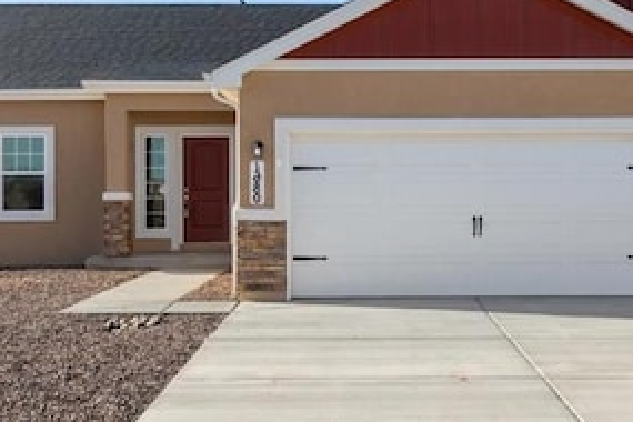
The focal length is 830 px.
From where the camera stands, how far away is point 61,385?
663 centimetres

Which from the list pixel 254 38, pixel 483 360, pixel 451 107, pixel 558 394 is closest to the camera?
pixel 558 394

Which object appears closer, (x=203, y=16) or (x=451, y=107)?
(x=451, y=107)

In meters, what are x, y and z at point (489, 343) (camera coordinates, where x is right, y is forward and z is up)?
(1.67, 7.88, -1.27)

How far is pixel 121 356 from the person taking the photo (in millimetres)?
7651

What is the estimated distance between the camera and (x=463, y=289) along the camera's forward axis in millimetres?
10759

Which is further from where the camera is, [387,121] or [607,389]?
[387,121]

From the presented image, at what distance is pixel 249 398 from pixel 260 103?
543cm

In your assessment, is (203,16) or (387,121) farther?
(203,16)

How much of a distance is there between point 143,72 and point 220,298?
636cm

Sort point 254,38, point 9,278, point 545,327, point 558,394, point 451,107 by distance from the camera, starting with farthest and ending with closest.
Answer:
1. point 254,38
2. point 9,278
3. point 451,107
4. point 545,327
5. point 558,394

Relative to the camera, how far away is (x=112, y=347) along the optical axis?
26.4 ft

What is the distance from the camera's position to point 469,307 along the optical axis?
10033mm

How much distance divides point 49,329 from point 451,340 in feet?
13.8

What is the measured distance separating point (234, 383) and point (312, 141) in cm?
489

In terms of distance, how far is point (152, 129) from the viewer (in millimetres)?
16174

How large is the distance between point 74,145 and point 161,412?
11.1 meters

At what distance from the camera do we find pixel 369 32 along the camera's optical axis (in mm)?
10667

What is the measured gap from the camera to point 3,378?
687 cm

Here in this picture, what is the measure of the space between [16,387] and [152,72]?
9.95m

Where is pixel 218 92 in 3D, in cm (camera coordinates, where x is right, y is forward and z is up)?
(-127, 1106, 156)

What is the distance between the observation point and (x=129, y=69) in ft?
52.5

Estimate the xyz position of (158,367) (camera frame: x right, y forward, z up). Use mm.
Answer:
(-1325, 7170, -1328)
